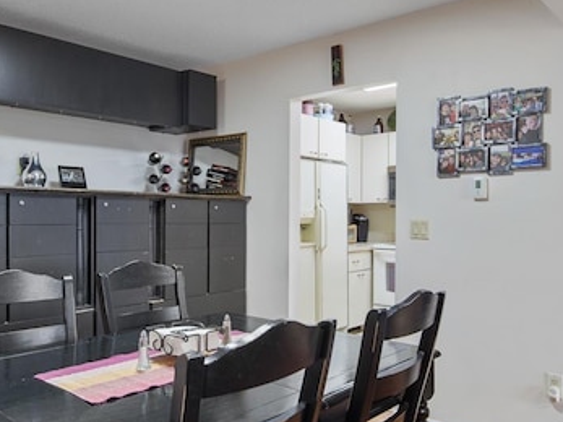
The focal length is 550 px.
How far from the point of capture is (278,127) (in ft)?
12.8

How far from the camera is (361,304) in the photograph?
5.22m

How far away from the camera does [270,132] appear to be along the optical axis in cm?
394

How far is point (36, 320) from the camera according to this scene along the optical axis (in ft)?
9.30

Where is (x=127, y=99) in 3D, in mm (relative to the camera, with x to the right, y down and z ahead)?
(-1058, -760, 3674)

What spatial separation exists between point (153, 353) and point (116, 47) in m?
2.63

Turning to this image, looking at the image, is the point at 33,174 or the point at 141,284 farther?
the point at 33,174

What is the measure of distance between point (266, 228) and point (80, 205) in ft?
4.58

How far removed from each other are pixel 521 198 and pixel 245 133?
1.97m

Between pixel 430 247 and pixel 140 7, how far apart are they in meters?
2.12

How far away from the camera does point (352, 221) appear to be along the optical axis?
5900mm

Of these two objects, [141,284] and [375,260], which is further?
[375,260]

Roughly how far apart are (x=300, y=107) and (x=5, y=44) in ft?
6.53

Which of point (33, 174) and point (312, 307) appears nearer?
point (33, 174)

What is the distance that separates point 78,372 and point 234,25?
2.42m

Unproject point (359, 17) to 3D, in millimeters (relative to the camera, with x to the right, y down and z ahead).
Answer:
(451, -1143, 3272)

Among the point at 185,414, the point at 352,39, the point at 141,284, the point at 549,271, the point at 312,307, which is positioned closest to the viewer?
the point at 185,414

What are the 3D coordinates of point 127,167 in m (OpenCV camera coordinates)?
(-1.15, -0.32, 4.01)

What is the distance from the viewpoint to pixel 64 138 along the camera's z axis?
363 centimetres

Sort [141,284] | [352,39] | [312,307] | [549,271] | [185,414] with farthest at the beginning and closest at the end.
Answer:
[312,307]
[352,39]
[549,271]
[141,284]
[185,414]

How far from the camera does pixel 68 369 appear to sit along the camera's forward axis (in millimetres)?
1595

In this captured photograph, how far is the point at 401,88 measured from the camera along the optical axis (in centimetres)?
327

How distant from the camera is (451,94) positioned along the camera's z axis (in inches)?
121
